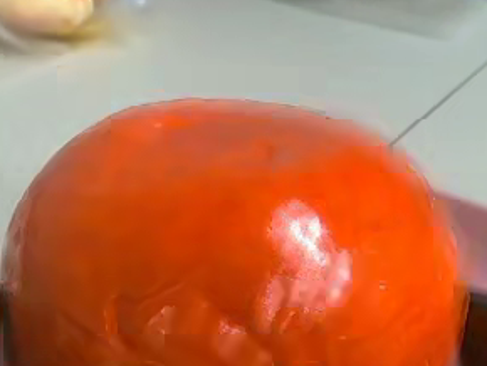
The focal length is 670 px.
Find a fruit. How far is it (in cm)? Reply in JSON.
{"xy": [232, 333], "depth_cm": 7.4}
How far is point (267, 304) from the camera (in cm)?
7.4
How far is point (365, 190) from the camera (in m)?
0.083
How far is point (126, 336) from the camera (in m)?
0.076
